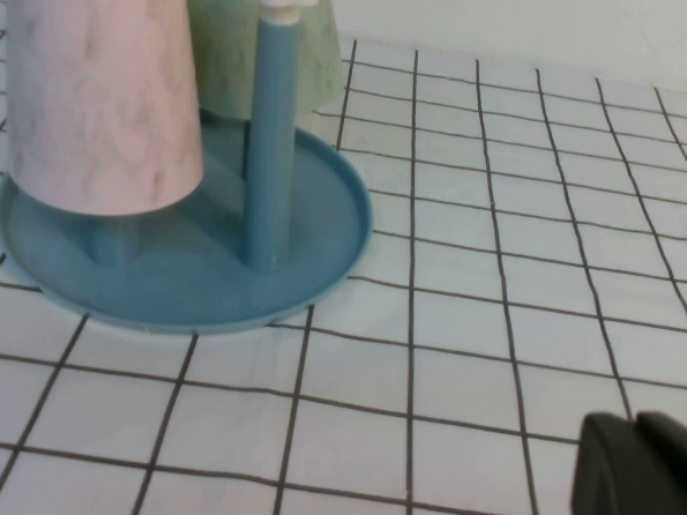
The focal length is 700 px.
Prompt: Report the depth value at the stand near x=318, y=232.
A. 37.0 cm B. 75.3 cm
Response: A

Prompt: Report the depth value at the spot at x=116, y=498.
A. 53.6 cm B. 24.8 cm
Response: B

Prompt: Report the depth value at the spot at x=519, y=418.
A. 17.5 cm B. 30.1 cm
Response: B

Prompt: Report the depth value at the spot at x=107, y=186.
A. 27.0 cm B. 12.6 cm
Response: A

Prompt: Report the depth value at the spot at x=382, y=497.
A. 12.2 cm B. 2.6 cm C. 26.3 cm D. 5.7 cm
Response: C

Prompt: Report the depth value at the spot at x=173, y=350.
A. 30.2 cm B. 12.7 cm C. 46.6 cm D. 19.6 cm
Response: A

